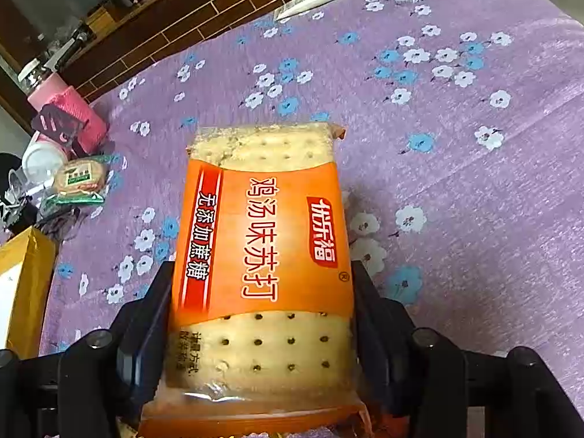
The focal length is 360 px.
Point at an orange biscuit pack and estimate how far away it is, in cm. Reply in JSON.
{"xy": [262, 290], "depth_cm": 9.9}
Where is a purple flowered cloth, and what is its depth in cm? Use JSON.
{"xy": [521, 194], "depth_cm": 16.8}
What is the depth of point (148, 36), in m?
1.126
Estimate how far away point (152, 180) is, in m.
0.380
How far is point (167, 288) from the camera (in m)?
0.100
